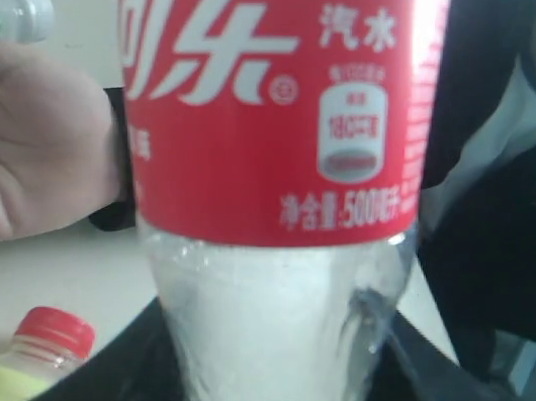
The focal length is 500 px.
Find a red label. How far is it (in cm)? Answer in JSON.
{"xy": [280, 86], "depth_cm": 6.3}
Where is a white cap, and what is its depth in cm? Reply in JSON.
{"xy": [33, 0], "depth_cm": 34.7}
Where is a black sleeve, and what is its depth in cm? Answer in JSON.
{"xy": [116, 217], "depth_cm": 30.1}
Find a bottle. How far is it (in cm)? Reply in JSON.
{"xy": [52, 344], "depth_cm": 25.9}
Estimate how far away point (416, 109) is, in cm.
7.1
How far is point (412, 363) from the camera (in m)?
0.08
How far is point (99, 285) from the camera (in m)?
0.33
